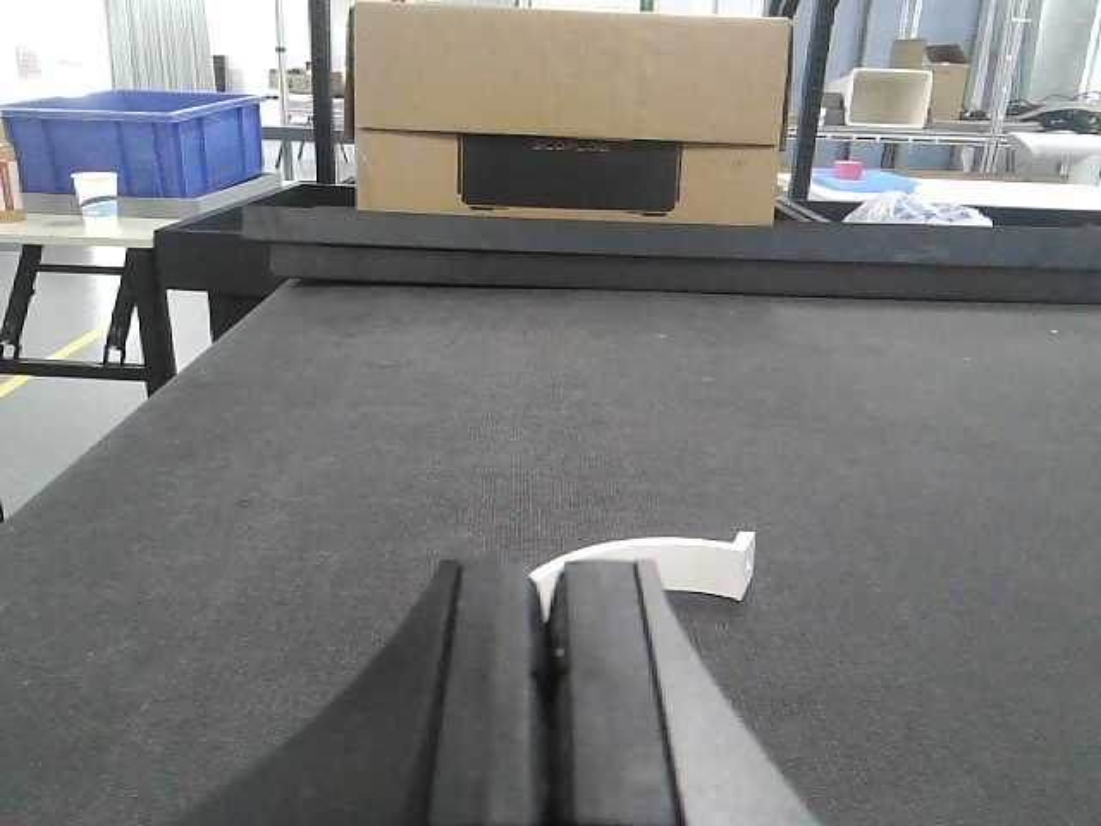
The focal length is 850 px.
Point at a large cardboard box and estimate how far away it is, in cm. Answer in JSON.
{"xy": [568, 78], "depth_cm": 88.8}
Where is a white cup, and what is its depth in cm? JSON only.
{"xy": [95, 191], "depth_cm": 133.7}
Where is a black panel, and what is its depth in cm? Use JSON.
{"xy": [568, 172], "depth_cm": 91.6}
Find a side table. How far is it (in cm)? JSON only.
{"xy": [145, 228], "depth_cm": 131.8}
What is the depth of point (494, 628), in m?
0.09
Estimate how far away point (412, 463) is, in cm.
52.1
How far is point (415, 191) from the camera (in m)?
0.92
